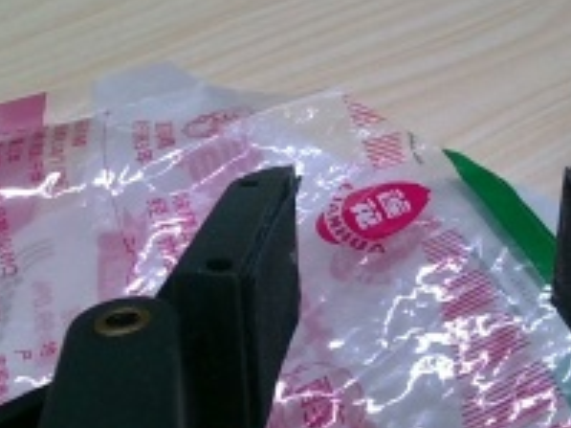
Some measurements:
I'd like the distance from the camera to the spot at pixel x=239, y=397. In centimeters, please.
Approx. 8.2 centimeters
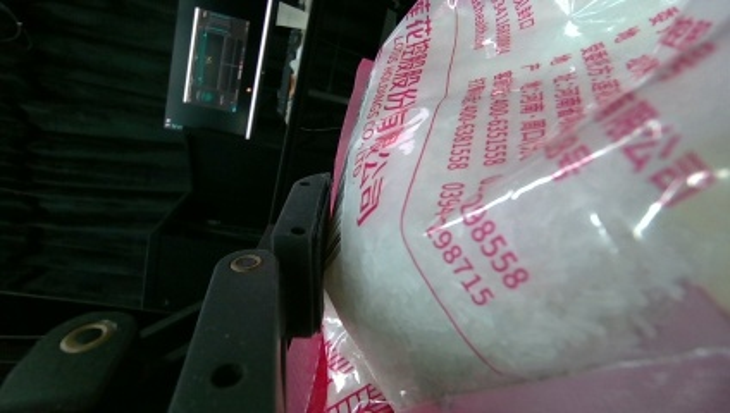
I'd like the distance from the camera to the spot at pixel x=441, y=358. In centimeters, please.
Approx. 7.5 centimeters
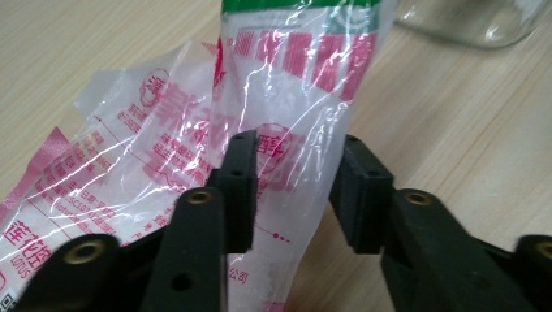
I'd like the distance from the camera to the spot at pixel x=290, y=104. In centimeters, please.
Approx. 9.0 centimeters
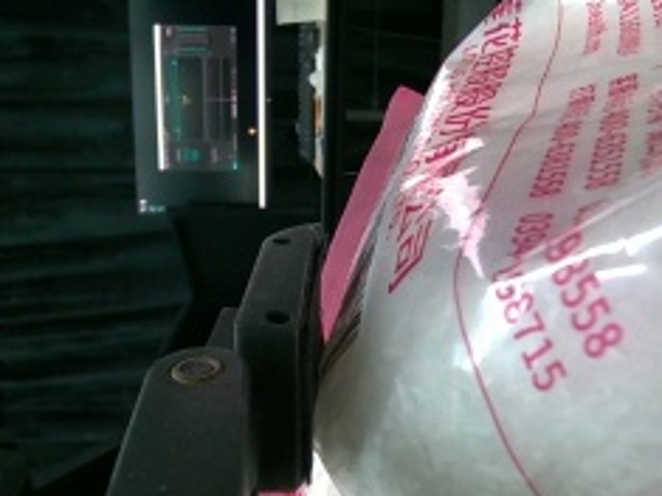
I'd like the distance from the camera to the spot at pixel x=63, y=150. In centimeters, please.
Approx. 224.3 centimeters
